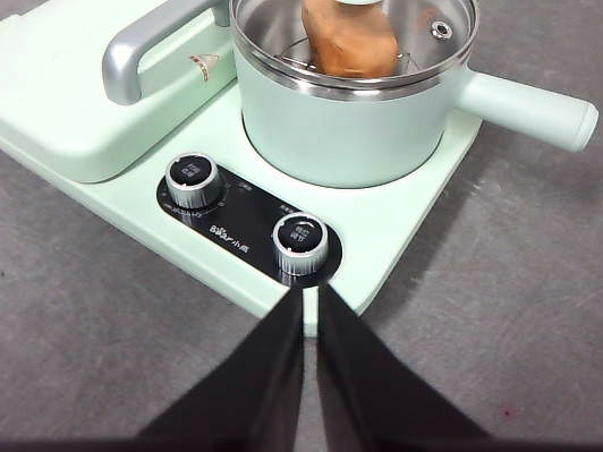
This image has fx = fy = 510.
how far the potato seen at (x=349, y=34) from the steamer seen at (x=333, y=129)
6.7 centimeters.
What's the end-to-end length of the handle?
8.1 centimeters.
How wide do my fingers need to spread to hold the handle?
2.9 centimeters.
